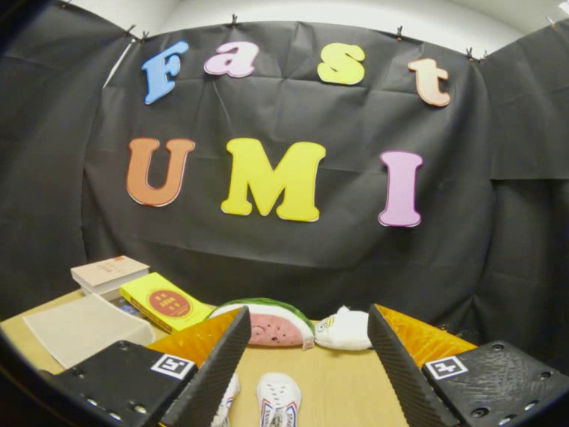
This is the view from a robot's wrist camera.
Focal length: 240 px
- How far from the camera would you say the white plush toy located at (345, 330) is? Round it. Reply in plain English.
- The white plush toy located at (345, 330) is at a depth of 0.52 m.
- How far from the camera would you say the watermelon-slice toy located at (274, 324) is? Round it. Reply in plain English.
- The watermelon-slice toy located at (274, 324) is at a depth of 0.56 m.
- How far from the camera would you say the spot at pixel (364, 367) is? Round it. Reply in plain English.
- The spot at pixel (364, 367) is at a depth of 0.45 m.
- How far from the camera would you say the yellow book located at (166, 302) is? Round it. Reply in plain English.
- The yellow book located at (166, 302) is at a depth of 0.62 m.
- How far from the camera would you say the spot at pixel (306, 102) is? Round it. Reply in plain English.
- The spot at pixel (306, 102) is at a depth of 0.82 m.
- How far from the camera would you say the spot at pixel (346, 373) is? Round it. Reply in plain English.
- The spot at pixel (346, 373) is at a depth of 0.43 m.
